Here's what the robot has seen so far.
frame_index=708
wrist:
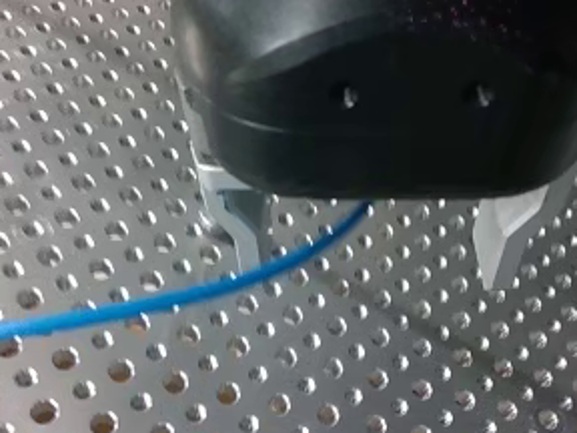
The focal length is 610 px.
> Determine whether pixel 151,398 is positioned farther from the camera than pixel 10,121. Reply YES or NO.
NO
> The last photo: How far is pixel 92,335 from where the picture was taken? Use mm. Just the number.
233
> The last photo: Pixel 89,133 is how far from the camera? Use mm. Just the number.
291
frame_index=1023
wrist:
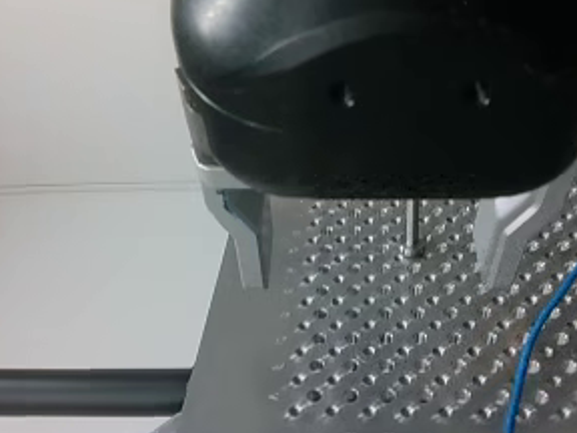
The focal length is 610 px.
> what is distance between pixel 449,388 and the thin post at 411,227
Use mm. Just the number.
115
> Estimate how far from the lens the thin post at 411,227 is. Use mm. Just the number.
401
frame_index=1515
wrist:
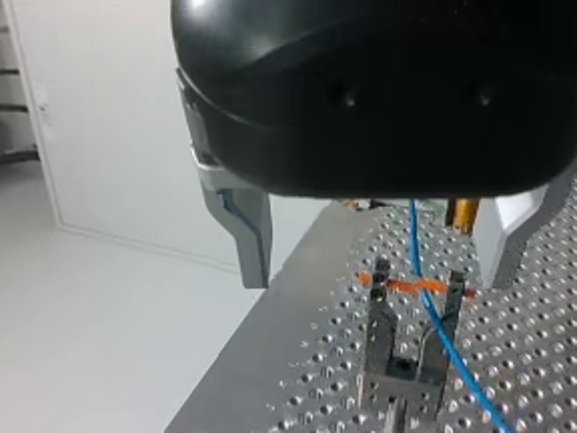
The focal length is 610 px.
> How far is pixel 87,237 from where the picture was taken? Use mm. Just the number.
1774
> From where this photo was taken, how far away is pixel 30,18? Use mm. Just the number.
1473
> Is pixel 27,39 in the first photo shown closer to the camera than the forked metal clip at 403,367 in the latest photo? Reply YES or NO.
NO
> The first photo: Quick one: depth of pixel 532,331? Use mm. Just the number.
286
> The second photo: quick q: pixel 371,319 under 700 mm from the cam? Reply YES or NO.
YES
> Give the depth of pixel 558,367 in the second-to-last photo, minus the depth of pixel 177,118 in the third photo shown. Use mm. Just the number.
-1128
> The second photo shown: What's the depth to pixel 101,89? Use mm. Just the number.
1519
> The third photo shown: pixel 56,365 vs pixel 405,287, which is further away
pixel 56,365
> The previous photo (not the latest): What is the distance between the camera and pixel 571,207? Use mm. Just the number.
433
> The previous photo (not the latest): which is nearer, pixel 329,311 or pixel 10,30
pixel 329,311
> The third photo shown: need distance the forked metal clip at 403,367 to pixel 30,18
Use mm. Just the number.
1490
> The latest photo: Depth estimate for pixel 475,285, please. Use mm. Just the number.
467
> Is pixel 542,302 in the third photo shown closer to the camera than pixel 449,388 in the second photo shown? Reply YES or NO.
NO
